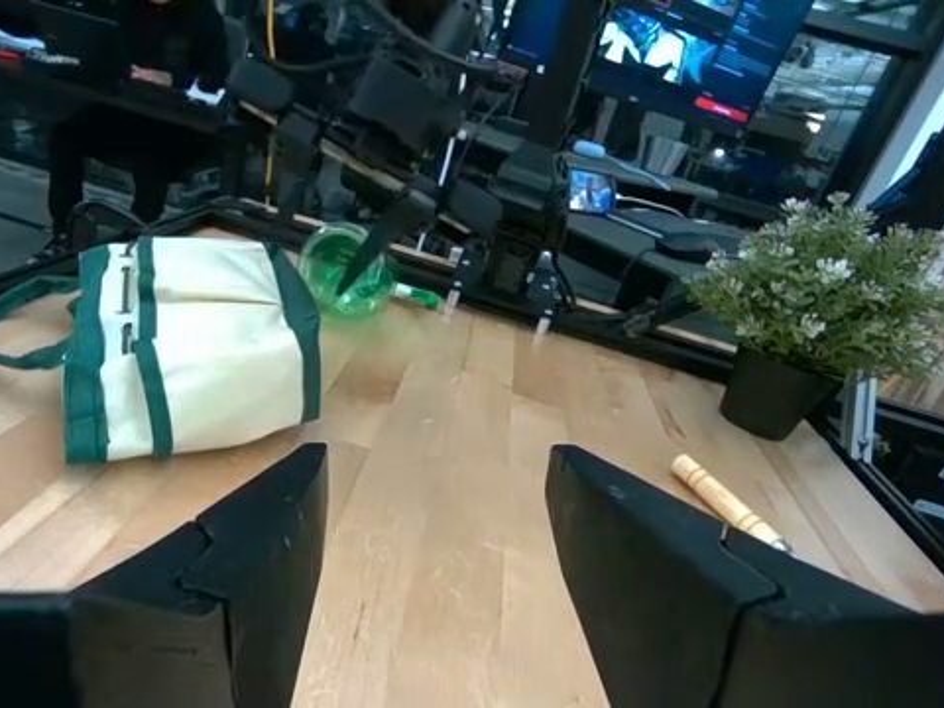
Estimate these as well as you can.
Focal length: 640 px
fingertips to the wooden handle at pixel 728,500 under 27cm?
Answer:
no
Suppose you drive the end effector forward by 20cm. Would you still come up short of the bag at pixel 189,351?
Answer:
yes
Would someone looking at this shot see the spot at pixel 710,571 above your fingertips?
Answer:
No.
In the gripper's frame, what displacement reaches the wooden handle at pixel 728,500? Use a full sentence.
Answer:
In the gripper's own frame, the offset from the fingertips to the wooden handle at pixel 728,500 is 24.5cm to the right, 19.9cm down and 30.4cm forward.
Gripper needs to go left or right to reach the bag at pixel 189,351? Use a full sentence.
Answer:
Relative to my fingers, the bag at pixel 189,351 is on my left.
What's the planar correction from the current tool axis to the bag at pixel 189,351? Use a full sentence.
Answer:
The in-plane displacement from the gripper axis to the bag at pixel 189,351 amounts to 11.5cm to the left and 6.0cm down.
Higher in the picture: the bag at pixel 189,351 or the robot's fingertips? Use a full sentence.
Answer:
The bag at pixel 189,351 is higher in the picture.
